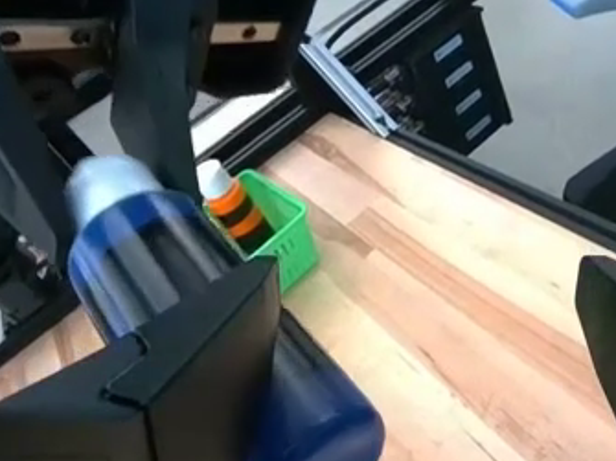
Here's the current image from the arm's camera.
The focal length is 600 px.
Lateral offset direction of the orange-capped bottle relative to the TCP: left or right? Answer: left
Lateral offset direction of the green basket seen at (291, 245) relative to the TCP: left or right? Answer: left
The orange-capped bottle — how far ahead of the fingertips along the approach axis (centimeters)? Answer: around 36.0 cm
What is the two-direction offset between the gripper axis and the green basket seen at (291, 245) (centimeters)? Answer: left: 7.7 cm, down: 15.4 cm
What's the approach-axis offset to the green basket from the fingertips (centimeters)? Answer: around 31.9 cm
